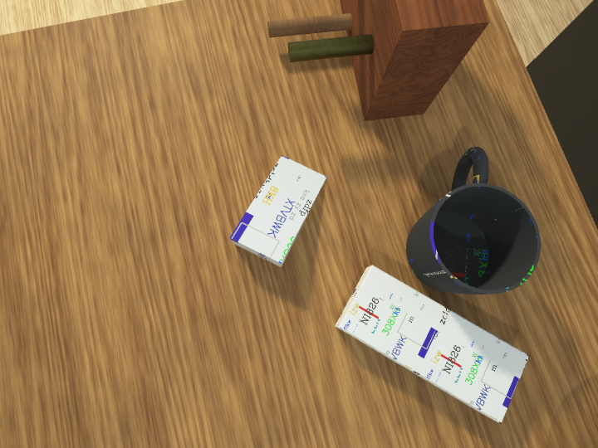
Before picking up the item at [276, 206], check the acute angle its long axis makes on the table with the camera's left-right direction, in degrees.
64°.
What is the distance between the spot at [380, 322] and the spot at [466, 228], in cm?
10 centimetres.
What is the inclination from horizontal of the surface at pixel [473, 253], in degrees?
0°.
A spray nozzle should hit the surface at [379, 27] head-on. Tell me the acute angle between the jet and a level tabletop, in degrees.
0°.
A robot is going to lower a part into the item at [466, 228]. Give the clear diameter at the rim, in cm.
7 centimetres.
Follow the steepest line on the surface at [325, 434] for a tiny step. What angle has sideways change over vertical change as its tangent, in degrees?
90°.
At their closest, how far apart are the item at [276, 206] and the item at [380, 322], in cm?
6 centimetres.
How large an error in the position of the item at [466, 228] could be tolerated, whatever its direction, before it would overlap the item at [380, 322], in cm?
1 centimetre.
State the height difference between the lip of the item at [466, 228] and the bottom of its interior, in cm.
5 centimetres.
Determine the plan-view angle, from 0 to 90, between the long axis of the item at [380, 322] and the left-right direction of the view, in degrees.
30°.
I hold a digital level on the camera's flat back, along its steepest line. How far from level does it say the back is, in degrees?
13°.
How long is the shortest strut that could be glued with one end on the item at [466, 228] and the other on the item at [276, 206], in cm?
8 centimetres.
